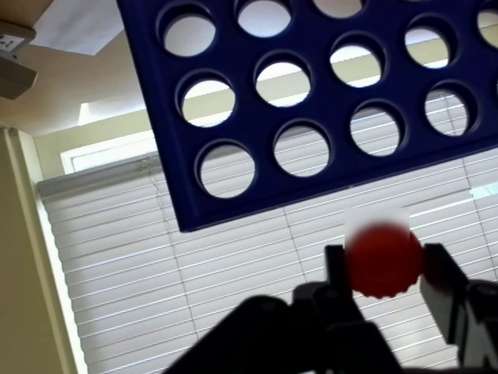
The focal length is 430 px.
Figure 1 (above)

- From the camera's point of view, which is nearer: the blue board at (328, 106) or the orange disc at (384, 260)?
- The orange disc.
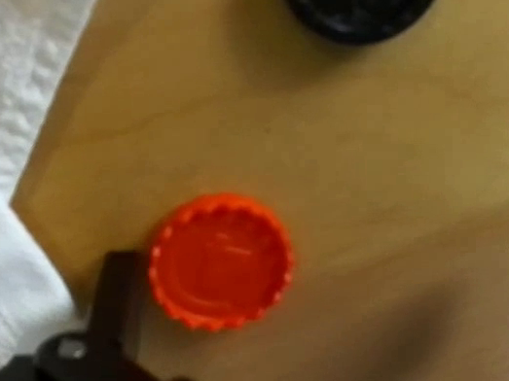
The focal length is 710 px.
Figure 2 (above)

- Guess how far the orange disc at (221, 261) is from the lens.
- ~15 cm.
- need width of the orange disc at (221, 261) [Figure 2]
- ~3 cm.
